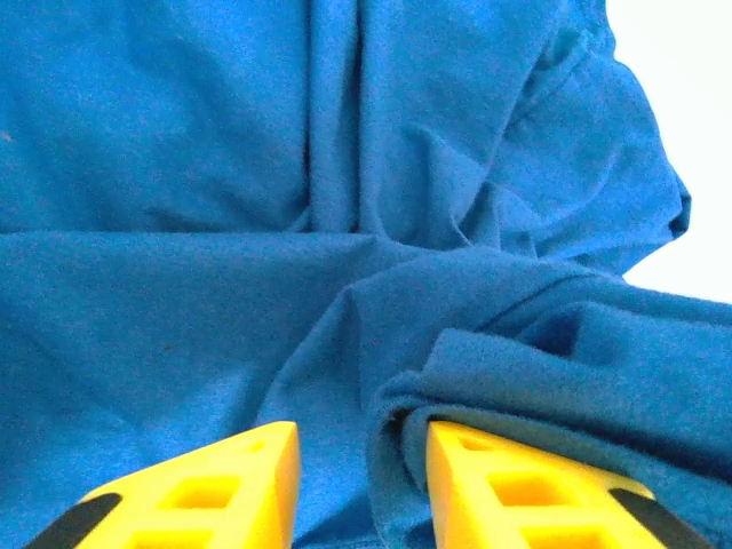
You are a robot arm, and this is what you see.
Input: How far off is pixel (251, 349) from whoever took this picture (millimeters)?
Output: 144
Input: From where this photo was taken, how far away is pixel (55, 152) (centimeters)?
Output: 11.8
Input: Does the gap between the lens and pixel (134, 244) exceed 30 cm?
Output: Nope
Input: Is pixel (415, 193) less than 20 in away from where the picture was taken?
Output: Yep
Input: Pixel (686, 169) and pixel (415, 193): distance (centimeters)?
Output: 29.8
